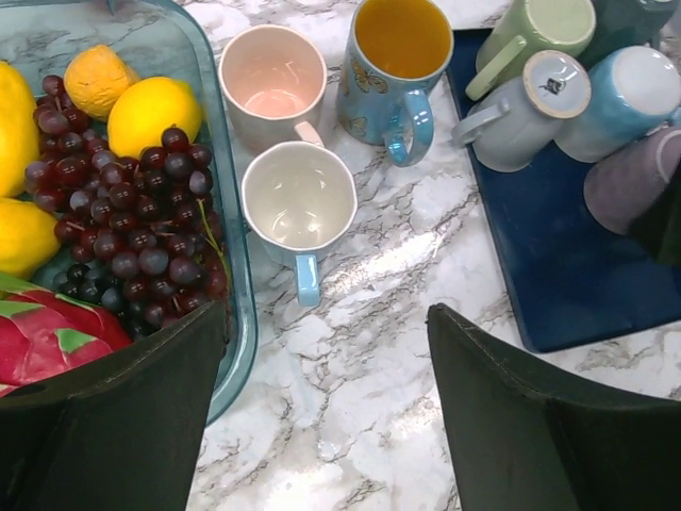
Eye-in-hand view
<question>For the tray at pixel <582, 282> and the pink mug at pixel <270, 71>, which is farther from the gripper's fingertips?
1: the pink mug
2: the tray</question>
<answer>2</answer>
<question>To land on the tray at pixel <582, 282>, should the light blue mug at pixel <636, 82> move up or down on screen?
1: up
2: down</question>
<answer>2</answer>
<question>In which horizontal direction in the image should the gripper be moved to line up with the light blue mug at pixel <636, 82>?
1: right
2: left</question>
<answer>1</answer>
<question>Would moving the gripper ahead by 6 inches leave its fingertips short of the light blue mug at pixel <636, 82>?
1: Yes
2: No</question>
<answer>1</answer>
